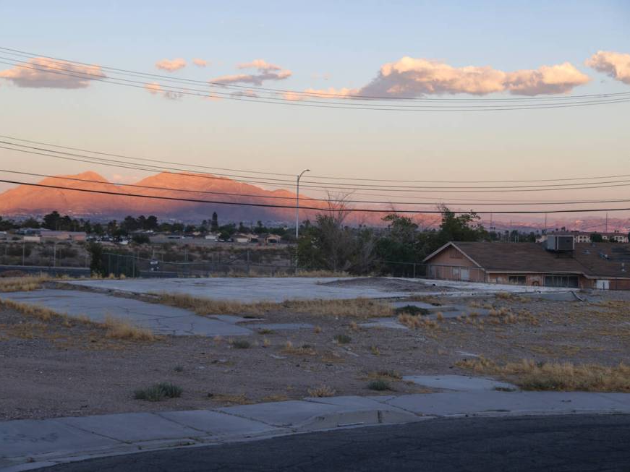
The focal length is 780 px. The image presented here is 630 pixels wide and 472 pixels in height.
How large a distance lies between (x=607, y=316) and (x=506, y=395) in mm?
17900

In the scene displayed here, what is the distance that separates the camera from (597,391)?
15346mm

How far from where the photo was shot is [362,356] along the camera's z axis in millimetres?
19296

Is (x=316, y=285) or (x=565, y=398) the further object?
(x=316, y=285)

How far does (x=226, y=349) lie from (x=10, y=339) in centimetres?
540

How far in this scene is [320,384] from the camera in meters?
14.9

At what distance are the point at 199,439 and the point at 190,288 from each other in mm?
24910

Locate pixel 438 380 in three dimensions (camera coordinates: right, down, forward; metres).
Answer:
(2.52, 2.94, 15.95)

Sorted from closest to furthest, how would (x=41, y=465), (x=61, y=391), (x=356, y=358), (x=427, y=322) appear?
(x=41, y=465) → (x=61, y=391) → (x=356, y=358) → (x=427, y=322)

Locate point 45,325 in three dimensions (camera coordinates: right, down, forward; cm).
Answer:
(-755, 251, 2180)

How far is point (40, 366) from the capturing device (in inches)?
605

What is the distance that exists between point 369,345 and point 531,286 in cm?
2425

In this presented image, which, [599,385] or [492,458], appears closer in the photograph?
[492,458]

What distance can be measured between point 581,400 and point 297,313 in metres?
13.7

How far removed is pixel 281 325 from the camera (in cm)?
2408

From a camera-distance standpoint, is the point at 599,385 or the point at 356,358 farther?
the point at 356,358

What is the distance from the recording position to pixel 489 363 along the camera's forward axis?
18.4 metres

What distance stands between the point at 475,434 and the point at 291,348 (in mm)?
9080

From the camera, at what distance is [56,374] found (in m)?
14.6

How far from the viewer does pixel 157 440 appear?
9853 mm

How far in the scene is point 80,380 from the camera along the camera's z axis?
45.9 feet

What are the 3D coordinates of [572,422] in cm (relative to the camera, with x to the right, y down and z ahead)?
(387, 281, 1182)

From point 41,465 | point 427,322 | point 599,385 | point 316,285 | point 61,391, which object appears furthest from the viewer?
point 316,285
